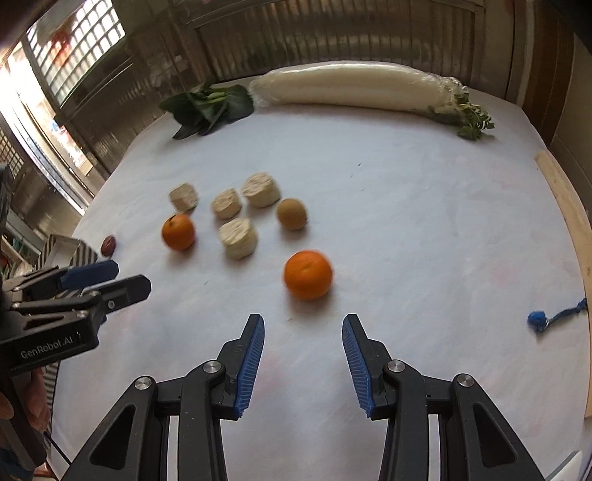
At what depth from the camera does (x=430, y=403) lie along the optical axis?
0.06m

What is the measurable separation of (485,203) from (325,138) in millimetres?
184

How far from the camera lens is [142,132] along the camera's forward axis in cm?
48.2

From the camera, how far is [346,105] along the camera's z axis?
0.965ft

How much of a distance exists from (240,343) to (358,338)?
4.9 centimetres

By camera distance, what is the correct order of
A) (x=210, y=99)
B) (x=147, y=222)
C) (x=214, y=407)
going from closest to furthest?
(x=214, y=407), (x=147, y=222), (x=210, y=99)

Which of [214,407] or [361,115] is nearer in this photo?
[214,407]

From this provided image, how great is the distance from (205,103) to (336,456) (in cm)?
45.7

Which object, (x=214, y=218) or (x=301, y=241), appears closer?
(x=301, y=241)

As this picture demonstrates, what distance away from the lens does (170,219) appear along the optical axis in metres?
0.19

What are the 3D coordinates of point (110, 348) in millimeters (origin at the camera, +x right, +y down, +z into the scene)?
(-181, 99, 160)

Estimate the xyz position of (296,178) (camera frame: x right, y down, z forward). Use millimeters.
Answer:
(0, -61, 225)

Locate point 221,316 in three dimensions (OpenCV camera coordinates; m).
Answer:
(-0.054, 0.054, 0.160)

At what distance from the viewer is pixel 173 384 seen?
0.07 metres

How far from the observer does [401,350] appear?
12.3cm

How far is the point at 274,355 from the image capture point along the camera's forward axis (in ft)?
0.45

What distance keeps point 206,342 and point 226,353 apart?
0.08 meters

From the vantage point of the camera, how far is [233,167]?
0.26 meters

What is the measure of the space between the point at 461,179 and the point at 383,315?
158 millimetres

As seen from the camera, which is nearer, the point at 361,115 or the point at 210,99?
the point at 361,115

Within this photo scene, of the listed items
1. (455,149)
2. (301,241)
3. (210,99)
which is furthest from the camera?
(210,99)

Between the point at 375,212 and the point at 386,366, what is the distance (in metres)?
0.14

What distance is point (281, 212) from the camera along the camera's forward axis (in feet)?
0.59
